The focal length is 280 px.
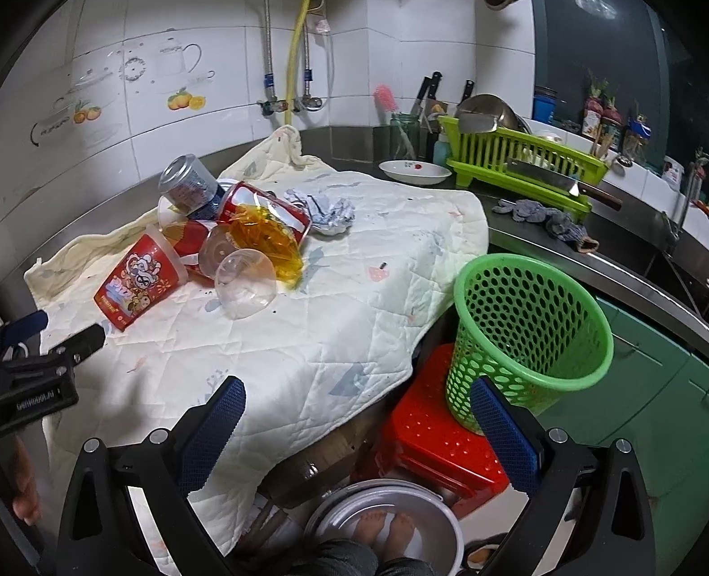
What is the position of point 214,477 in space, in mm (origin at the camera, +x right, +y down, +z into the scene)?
(-110, 146, 157)

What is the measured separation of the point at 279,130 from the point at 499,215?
582mm

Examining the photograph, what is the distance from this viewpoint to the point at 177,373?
0.207 m

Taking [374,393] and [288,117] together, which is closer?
[374,393]

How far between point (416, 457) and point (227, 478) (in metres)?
0.374

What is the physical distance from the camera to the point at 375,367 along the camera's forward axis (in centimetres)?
29.4

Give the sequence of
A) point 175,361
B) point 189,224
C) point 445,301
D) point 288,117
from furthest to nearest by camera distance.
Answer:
point 288,117
point 445,301
point 189,224
point 175,361

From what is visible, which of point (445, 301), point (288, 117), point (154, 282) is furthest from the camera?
point (288, 117)

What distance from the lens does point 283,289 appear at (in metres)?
0.301

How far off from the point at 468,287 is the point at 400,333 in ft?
0.502

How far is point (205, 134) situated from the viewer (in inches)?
20.59

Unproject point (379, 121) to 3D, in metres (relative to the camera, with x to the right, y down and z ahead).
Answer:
(0.083, -0.555, 0.797)

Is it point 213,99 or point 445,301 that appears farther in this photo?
point 213,99

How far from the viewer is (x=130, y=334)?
240 millimetres

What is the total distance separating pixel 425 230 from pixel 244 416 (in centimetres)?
35.0

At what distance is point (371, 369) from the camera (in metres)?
0.290

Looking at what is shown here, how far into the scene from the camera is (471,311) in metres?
0.460

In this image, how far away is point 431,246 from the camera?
40.0 cm

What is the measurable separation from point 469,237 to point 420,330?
195mm

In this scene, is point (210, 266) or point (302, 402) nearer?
point (302, 402)

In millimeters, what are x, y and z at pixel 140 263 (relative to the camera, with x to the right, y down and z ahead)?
(-243, -31, 245)

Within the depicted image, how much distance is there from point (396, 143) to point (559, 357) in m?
0.769

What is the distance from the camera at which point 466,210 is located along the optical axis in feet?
1.516
